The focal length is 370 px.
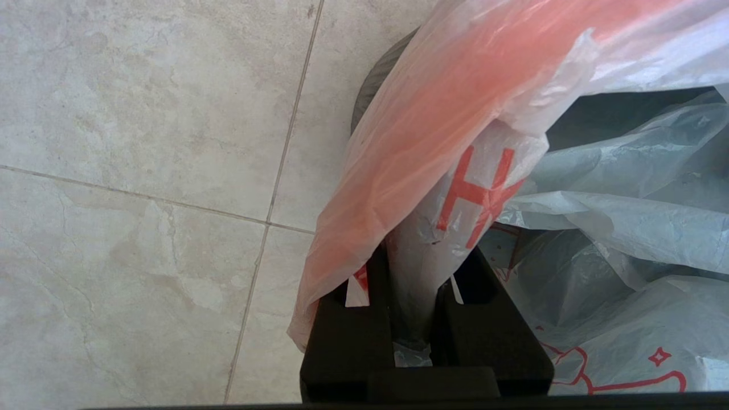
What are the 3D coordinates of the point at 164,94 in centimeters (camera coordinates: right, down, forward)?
(-17.0, -9.9, 31.3)

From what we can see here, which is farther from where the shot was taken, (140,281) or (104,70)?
(140,281)

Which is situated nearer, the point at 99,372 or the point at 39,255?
the point at 39,255

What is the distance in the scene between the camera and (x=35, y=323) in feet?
1.16

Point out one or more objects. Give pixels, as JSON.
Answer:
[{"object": "dark bin wall", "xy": [373, 86]}]

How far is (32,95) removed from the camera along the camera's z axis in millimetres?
297

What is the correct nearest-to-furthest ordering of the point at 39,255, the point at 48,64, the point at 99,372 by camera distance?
the point at 48,64, the point at 39,255, the point at 99,372

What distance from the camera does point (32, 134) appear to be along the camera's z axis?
30.5 cm

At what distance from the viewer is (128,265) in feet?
1.15

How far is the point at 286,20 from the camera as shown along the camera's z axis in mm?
312

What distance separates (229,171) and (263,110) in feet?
0.21

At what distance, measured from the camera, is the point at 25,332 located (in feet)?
1.16

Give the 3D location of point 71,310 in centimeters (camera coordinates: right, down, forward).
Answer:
(-28.4, 9.6, 35.5)

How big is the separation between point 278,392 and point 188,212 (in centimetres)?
23.0

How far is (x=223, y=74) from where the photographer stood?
1.037 ft

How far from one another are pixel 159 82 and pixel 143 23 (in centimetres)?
4.6

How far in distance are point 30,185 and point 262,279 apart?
215mm

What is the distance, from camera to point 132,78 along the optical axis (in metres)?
0.30
